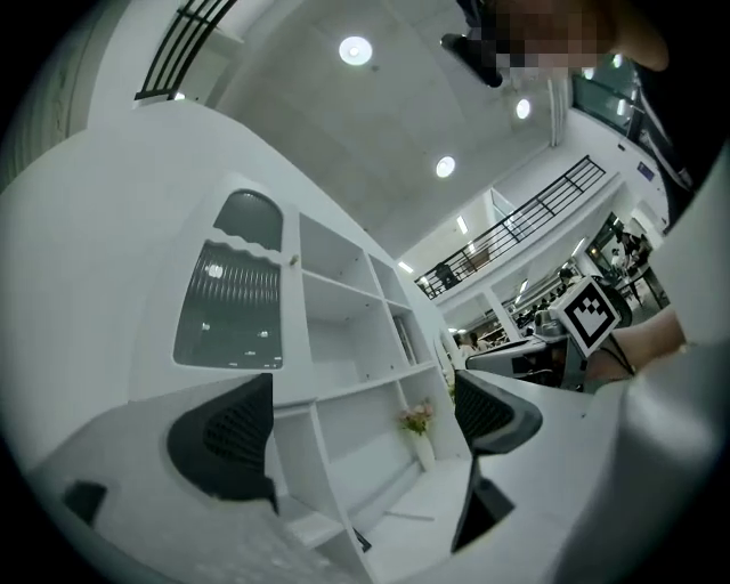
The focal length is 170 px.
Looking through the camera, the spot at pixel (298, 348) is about 0.319 metres away.
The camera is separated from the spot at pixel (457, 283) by 4.629 metres.
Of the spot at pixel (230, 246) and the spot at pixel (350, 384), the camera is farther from the spot at pixel (350, 384).
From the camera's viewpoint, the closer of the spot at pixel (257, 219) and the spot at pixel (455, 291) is the spot at pixel (257, 219).
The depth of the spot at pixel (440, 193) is 4.894 metres.
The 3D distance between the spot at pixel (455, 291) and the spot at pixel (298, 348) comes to 4.559 metres.
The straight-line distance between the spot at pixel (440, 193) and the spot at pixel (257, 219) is 6.045 metres.
